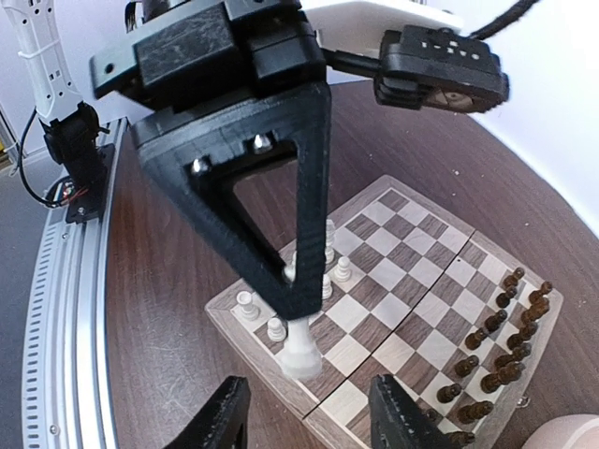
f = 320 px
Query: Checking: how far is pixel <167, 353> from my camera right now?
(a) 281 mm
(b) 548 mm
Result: (a)
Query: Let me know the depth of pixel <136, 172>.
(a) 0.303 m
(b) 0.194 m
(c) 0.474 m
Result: (c)
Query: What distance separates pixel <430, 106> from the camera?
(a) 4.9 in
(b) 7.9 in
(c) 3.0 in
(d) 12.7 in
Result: (a)
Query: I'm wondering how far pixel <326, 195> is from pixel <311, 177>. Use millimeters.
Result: 8 mm.
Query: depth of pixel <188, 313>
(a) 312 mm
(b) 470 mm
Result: (a)
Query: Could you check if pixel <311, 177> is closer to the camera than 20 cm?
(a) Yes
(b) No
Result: (a)
